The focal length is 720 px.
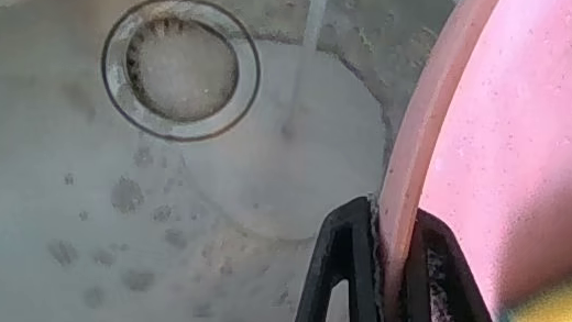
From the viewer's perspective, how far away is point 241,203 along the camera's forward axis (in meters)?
0.53

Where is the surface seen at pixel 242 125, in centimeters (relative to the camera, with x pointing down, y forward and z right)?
(-2.5, 55.5, -3.3)

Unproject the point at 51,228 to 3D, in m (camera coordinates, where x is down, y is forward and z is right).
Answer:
(0.047, 0.498, -0.162)

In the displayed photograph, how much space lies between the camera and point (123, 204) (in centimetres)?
51.4

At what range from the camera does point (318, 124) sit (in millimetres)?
568

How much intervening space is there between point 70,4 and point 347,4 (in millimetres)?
217

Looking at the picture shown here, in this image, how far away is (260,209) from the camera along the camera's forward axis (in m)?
0.53

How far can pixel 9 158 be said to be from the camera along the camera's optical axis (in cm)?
51.0

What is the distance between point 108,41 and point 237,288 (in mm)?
210

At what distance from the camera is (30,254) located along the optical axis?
1.605 ft

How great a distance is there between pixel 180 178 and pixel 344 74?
0.523ft

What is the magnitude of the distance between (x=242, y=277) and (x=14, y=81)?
0.706 feet

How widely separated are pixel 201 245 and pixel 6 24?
0.708ft

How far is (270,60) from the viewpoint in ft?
1.90

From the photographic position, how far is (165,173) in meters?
0.53

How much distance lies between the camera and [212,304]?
50.1 centimetres

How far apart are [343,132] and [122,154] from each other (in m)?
0.17

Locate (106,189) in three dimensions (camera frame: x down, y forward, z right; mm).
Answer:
(21, 516, -128)
